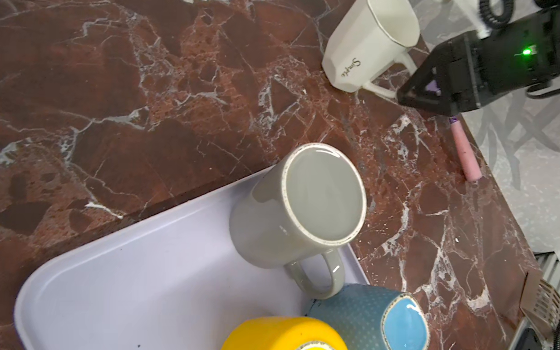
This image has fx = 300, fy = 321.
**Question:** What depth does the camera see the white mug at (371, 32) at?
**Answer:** Maybe 13.5 in.

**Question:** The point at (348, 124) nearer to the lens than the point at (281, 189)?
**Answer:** no

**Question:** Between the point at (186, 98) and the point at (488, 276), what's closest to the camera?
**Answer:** The point at (186, 98) is closer.

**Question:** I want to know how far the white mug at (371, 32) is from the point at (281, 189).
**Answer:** Approximately 9.0 in.

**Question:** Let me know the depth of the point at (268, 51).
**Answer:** I'd say 16.0 in.

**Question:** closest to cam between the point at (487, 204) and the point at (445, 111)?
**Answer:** the point at (445, 111)

